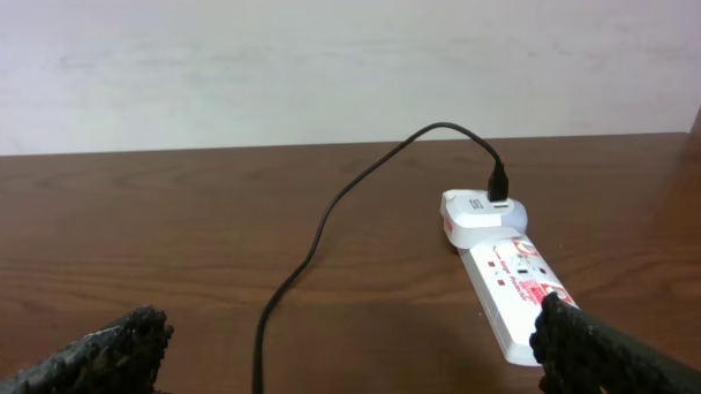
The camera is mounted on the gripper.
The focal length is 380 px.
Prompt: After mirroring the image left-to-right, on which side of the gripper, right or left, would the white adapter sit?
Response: left

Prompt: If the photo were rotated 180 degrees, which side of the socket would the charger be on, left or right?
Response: right

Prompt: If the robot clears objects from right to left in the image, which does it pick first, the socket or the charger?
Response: the socket

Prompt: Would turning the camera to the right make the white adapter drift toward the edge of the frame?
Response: no

